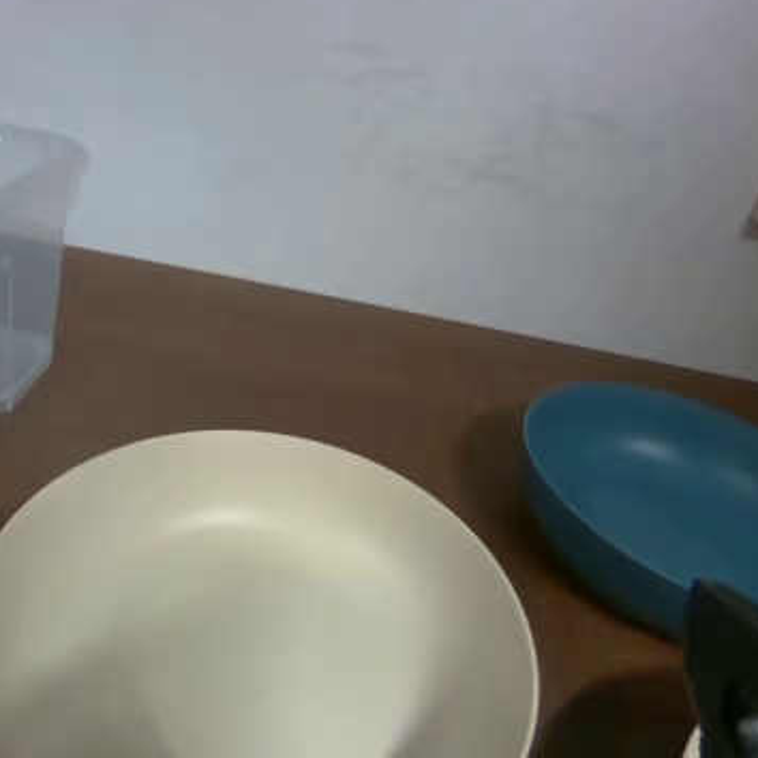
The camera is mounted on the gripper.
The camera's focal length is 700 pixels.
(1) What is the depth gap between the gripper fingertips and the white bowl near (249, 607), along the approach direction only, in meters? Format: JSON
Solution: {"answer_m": 0.162}
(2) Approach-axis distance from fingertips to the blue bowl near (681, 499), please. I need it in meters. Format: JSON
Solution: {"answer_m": 0.298}
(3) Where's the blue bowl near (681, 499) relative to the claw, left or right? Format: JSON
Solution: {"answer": "right"}
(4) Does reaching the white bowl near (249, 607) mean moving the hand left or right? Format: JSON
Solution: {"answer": "left"}
